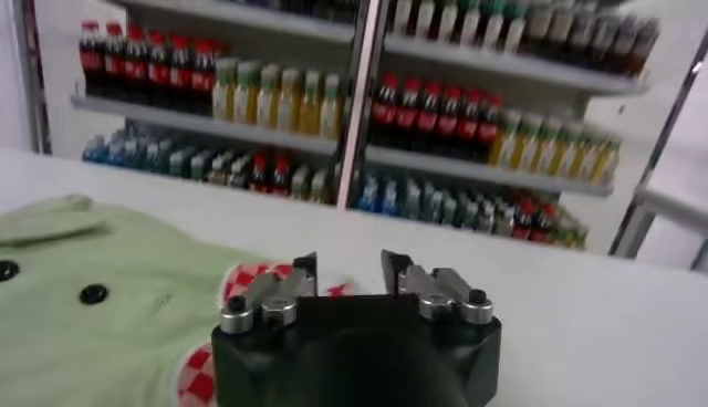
Operator: depth of the spot at <91, 285> relative to the spot at <114, 388>, how much more
Use cm. Answer in JSON.
Robot: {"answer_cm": 6.2}
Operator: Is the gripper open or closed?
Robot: The gripper is open, with a gap between its two fingers.
Operator: how far away is the shirt @ <101, 299> from the camera in this shot
Use cm. Answer in JSON.
Robot: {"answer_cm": 22.5}
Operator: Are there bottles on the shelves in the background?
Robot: Yes, many bottles.
Operator: distance between the spot at <91, 285> and the shirt @ <101, 299> in cm? Answer in JSON.
Robot: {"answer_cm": 1.5}
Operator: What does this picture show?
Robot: A black robot gripper over a white table with a light green cloth item with dark buttons and red-and-white checkered pieces, in front of shelves stocked with bottled drinks.
